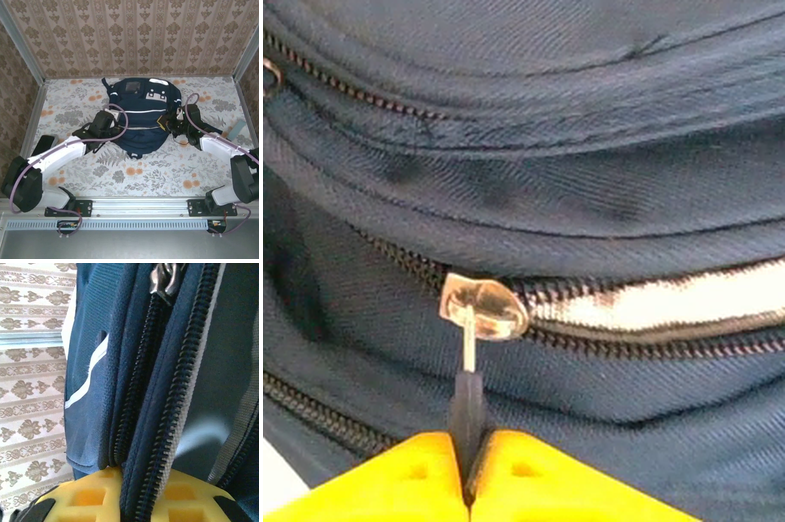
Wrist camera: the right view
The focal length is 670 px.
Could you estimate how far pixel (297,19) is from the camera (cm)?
Pixel (297,19) appears at a camera distance of 11.1 cm.

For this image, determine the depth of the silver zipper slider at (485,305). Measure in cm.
Along the camera's viewing axis, the silver zipper slider at (485,305) is 11.6 cm out.

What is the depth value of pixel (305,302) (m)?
From the viewpoint of this photo, pixel (305,302) is 0.137 m away.

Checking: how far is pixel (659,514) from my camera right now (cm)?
The range from the camera to pixel (659,514) is 7.2 cm.

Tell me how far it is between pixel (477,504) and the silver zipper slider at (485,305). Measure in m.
Pixel (477,504) and the silver zipper slider at (485,305) sit about 0.047 m from each other.

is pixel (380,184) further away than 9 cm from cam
yes

